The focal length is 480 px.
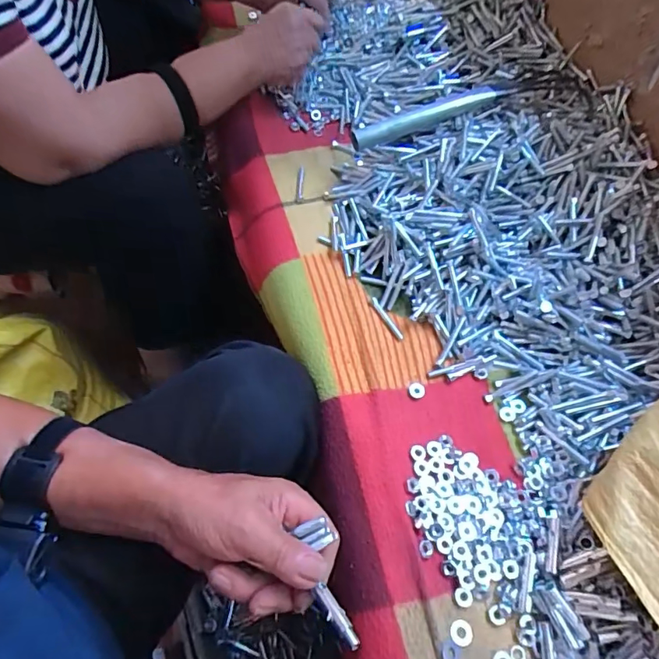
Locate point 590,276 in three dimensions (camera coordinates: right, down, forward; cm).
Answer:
(27.0, -5.5, 50.0)

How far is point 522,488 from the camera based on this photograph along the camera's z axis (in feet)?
1.432

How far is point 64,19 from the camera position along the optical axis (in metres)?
0.620

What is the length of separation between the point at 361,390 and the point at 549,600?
0.747ft

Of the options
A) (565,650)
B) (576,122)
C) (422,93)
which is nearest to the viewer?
(565,650)

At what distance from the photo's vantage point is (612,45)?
0.608 m

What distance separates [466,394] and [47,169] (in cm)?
51.9

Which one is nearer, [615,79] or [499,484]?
[499,484]

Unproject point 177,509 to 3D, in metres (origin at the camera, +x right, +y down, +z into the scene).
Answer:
(-0.105, 0.124, 0.333)

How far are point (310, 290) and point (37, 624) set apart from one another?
1.157 ft

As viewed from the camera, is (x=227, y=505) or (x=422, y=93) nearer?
(x=227, y=505)

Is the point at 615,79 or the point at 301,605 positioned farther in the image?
the point at 615,79

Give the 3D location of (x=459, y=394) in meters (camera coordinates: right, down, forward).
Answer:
(0.132, 0.066, 0.490)

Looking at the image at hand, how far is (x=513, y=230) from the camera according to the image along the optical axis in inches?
22.23

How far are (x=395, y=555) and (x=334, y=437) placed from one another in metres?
0.112

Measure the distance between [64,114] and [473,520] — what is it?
0.564 metres

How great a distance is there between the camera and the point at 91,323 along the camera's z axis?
885 millimetres

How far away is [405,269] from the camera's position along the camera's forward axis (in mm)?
535

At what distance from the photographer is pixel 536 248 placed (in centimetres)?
55.1

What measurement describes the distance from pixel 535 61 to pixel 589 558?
0.634 meters

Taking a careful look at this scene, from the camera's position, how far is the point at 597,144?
55.2 cm

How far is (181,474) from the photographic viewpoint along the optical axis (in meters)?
0.356

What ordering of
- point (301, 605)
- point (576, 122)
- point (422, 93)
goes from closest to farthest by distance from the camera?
1. point (301, 605)
2. point (576, 122)
3. point (422, 93)
